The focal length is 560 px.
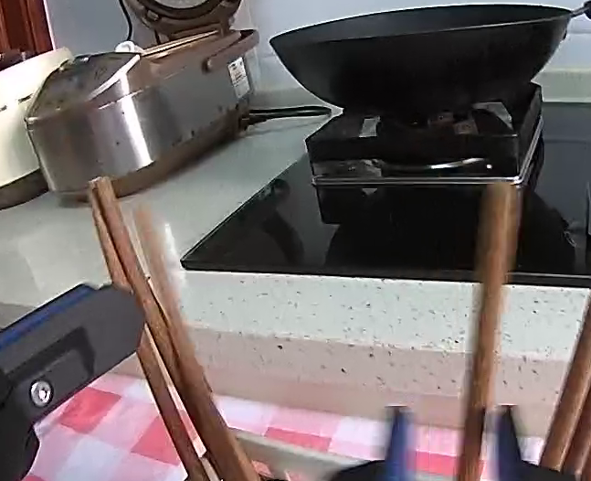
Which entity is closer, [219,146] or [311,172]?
[311,172]

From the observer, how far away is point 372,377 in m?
0.345

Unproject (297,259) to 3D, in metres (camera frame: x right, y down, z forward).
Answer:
(0.001, 0.015, 0.446)

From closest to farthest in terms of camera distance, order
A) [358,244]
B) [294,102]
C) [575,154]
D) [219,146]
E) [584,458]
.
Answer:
[584,458]
[358,244]
[575,154]
[219,146]
[294,102]

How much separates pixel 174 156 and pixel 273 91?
30.0 centimetres

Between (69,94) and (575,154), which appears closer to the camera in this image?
(575,154)

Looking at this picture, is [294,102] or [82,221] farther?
[294,102]

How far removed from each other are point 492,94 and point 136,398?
42.9 centimetres

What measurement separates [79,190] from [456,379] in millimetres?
601

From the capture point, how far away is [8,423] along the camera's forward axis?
3.69 inches

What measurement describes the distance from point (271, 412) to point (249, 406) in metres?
0.023

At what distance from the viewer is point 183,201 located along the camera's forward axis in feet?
2.145

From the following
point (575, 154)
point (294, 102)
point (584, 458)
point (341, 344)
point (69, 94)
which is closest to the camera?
point (584, 458)

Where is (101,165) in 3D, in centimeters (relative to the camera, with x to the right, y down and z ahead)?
(-25.8, -9.9, 70.8)

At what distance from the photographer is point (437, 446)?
1.137 ft

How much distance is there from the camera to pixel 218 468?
199mm

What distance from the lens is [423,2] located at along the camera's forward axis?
789 millimetres

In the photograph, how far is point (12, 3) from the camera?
3.654 feet

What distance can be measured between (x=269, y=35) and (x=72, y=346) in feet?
2.940

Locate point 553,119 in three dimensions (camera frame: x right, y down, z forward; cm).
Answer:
(30.6, -15.4, 62.7)

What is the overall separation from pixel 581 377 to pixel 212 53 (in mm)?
723

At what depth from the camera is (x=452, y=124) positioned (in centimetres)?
50.4

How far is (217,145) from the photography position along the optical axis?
845mm
